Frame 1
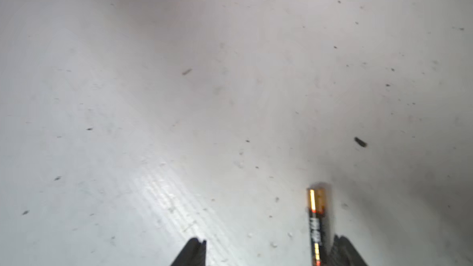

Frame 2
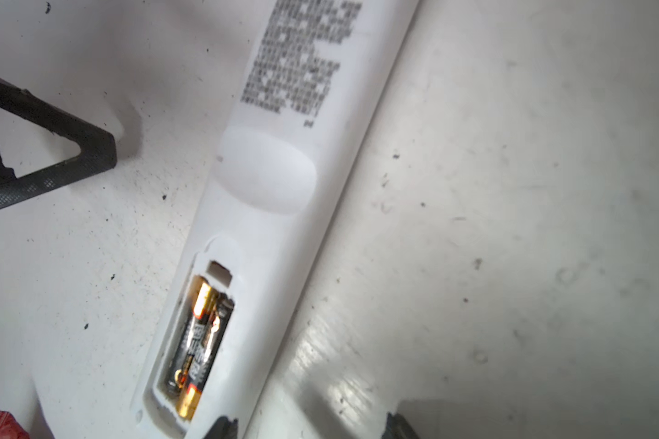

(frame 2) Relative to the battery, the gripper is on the right.
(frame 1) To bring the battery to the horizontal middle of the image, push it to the left.
